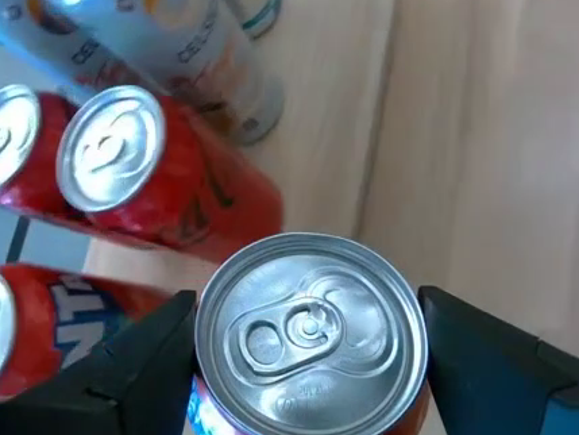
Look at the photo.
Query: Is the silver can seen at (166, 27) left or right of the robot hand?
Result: Left
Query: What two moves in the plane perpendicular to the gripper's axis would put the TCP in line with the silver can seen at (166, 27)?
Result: 5.4 cm to the left / 7.5 cm up
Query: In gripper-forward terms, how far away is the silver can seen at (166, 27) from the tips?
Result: 11.1 cm
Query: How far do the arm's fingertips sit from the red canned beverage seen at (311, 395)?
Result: 2.5 cm
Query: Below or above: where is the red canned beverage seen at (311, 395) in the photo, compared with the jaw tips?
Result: Below
